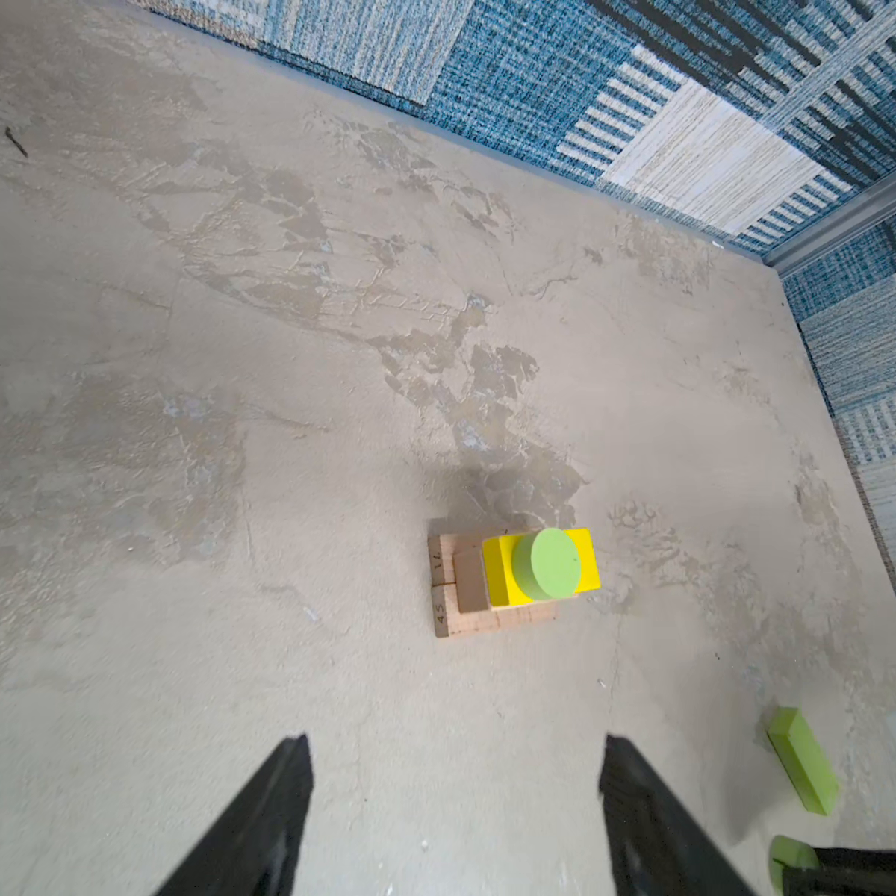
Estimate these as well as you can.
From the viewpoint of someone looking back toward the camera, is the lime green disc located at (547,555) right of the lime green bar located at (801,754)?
yes
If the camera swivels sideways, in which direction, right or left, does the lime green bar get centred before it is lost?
right
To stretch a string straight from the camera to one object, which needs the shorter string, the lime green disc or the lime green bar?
the lime green disc
